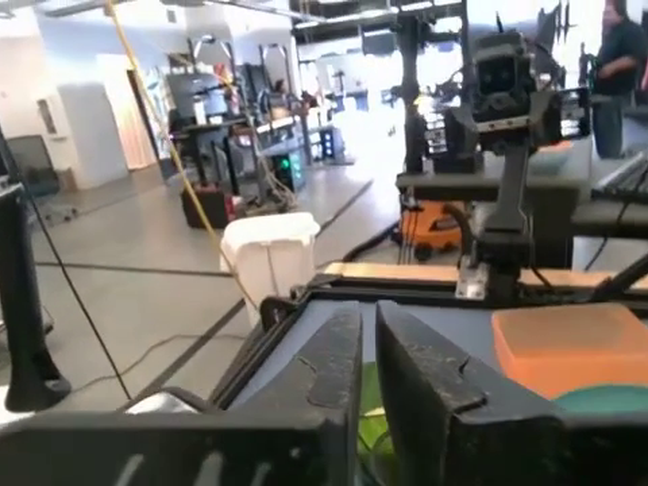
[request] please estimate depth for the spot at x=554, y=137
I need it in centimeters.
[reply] 47.7 centimeters
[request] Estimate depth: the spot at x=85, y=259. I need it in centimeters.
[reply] 401.3 centimeters
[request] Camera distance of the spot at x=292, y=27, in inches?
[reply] 217.3 inches
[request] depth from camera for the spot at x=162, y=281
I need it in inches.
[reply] 132.9 inches
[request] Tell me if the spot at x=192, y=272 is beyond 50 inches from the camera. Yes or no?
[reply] yes
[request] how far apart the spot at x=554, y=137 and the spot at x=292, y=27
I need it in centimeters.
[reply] 570.9 centimeters
